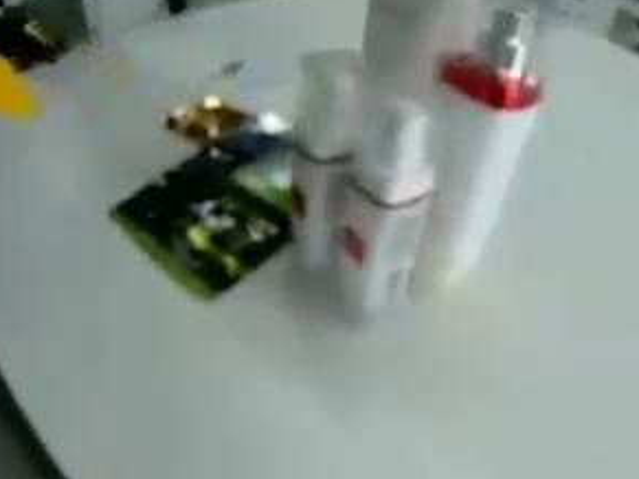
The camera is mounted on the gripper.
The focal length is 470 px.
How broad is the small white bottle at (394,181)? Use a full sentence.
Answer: The width across the small white bottle at (394,181) works out to 3.3 cm.
